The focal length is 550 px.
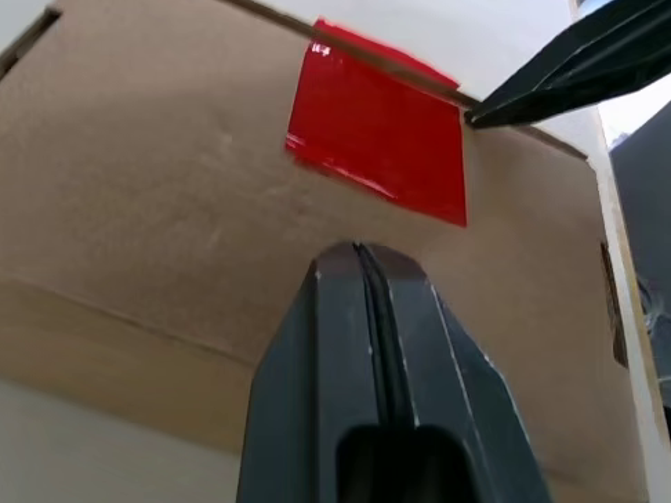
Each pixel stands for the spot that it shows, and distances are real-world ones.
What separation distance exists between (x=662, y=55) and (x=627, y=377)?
7.1 centimetres

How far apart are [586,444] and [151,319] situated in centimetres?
8.4

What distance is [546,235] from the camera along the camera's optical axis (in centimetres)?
13.1

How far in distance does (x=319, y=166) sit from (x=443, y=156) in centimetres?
3.4

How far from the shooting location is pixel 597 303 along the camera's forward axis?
12.5 centimetres

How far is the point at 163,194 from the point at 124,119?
0.73 inches

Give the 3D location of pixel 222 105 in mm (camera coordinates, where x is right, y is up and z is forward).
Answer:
(-24, 30, 111)

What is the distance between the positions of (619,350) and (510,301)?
2.9 centimetres

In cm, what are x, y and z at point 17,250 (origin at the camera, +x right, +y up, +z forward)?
(-4.8, 0.0, 8.0)

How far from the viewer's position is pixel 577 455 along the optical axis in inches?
4.12

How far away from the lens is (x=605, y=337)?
120 mm

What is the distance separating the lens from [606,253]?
13.8cm

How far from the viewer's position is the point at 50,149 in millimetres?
91

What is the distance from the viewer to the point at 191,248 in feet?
0.29

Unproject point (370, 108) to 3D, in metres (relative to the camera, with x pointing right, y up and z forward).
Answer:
(0.008, 0.034, 0.128)

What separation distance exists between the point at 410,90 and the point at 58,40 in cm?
8.2

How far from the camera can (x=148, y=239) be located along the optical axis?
0.288 feet

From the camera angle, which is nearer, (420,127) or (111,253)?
(111,253)

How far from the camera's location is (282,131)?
0.372 feet

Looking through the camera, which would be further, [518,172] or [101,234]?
[518,172]
